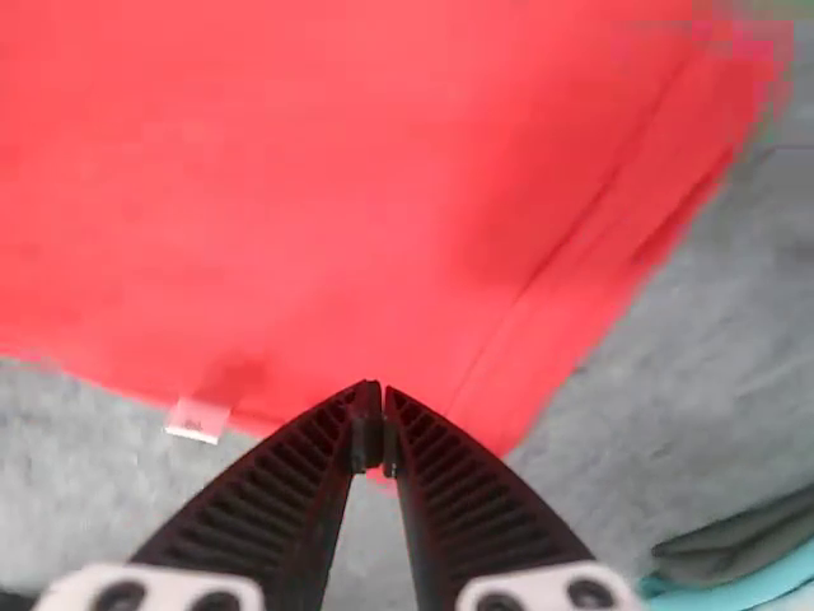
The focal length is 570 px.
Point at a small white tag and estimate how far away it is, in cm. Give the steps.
Location: (195, 420)
Edges: (169, 413), (224, 426)
Apparent span = √((224 - 169)² + (426 - 413)²) = 57 px
True span ≈ 1.8 cm
Distance = focal length · true span / apparent span = 570 · 1.8 / 57 = 18.0 cm
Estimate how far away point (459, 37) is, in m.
0.126
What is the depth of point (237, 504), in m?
0.089
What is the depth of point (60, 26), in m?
0.130
